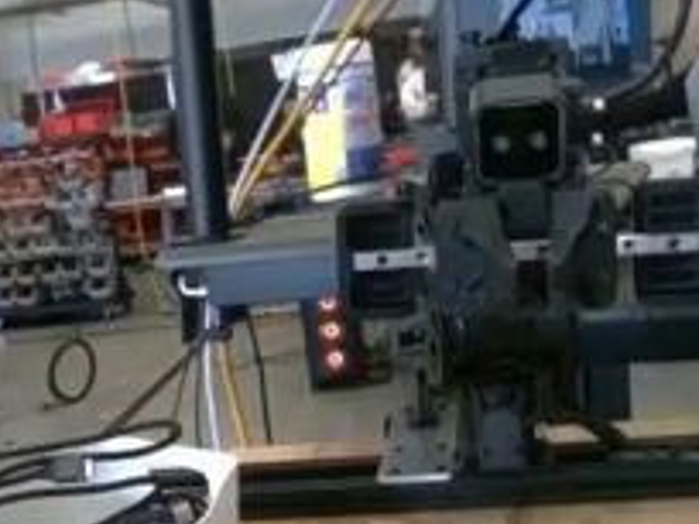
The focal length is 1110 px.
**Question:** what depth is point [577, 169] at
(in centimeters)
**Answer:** Around 56.1 cm.

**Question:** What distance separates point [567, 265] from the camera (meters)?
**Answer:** 0.566 m or so.

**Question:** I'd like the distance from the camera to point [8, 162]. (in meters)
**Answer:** Roughly 4.466 m from the viewpoint.

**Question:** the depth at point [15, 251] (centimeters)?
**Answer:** 451.9 cm or so.

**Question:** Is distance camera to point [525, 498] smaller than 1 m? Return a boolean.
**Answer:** true

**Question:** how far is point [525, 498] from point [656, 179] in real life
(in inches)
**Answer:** About 6.7 in, straight-line.

